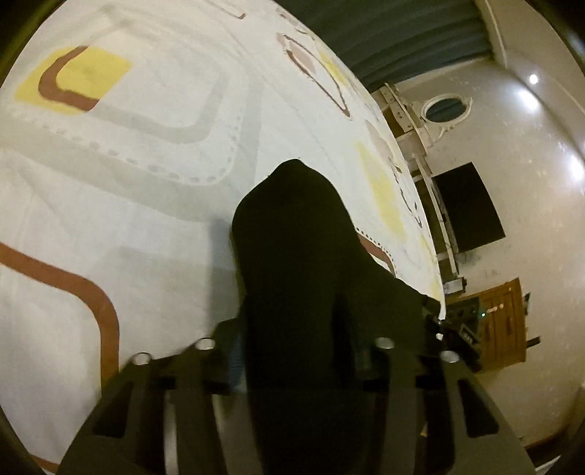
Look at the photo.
i need the depth for the spot at pixel x=167, y=137
Measure in meters. 0.111
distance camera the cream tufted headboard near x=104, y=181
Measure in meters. Not in frame
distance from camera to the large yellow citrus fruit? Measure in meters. No large yellow citrus fruit visible
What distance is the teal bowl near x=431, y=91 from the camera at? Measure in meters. Not in view
Does this frame include the bed? Answer yes or no. Yes
Locate a dark screen and estimate the distance from the camera (meters). x=468, y=208, 1.545 m
